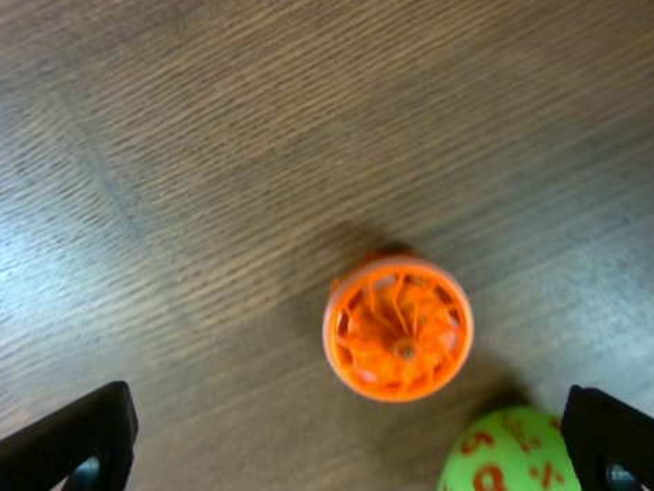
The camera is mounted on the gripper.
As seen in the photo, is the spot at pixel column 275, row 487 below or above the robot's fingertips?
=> below
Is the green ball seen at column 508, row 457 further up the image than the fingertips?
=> no
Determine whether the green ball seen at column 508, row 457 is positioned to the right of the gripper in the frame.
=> yes
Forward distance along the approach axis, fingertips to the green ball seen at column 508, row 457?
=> 3.1 cm
